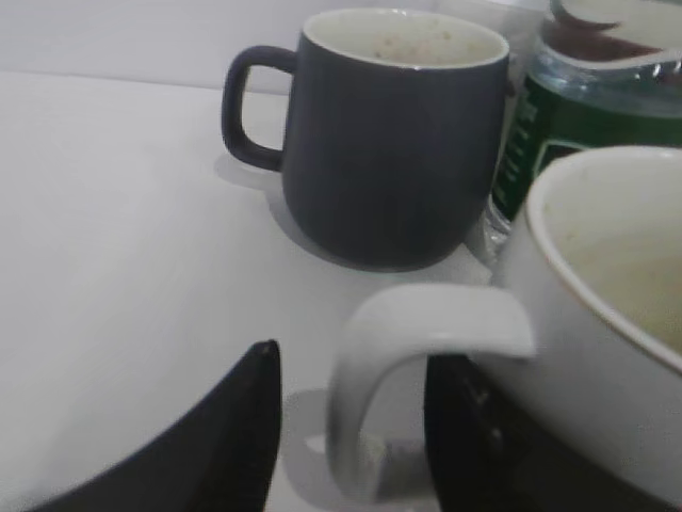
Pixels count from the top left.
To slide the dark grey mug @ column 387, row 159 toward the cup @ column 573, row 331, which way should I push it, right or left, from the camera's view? right
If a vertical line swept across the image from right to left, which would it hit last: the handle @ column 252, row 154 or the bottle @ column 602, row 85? the handle
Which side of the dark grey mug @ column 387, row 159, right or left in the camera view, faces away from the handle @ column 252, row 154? right
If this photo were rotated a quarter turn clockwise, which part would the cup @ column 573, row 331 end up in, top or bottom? bottom
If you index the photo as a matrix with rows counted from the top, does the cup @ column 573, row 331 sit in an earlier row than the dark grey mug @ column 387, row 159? no
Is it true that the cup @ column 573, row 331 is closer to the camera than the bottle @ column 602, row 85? yes
